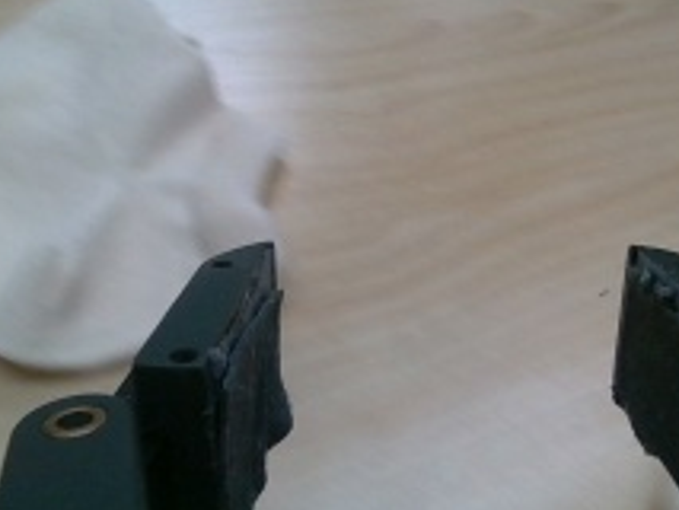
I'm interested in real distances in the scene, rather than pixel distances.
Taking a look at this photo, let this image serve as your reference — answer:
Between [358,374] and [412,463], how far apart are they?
2.5 centimetres

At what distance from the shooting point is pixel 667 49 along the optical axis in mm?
281

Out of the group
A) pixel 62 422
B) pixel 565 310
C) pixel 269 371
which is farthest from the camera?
pixel 565 310

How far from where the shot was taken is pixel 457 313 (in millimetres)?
176

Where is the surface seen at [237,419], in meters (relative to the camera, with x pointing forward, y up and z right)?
(0.079, -0.019, -0.011)

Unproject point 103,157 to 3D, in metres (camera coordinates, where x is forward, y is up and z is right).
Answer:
(0.183, 0.025, -0.060)

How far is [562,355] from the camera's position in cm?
17.1

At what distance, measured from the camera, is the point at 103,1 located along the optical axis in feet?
0.672

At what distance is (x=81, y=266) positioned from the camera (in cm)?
16.9

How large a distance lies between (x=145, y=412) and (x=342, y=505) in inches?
3.07

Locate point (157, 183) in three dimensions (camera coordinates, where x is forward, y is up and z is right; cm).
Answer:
(18.3, 1.8, -4.7)

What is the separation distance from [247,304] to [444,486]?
7.9 cm

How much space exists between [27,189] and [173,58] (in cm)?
5.3

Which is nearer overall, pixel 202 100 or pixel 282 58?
pixel 202 100

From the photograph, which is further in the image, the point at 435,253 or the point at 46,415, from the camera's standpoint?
the point at 435,253

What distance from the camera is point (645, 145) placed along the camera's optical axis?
9.23 inches

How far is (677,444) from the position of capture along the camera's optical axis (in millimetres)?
85

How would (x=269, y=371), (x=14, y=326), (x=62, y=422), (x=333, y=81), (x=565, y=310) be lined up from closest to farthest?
1. (x=62, y=422)
2. (x=269, y=371)
3. (x=14, y=326)
4. (x=565, y=310)
5. (x=333, y=81)

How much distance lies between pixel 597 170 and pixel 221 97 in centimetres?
12.3

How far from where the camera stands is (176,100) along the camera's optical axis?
194 mm

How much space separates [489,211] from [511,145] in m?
0.034

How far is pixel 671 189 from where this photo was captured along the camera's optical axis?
221 millimetres

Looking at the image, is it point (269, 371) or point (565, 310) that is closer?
point (269, 371)
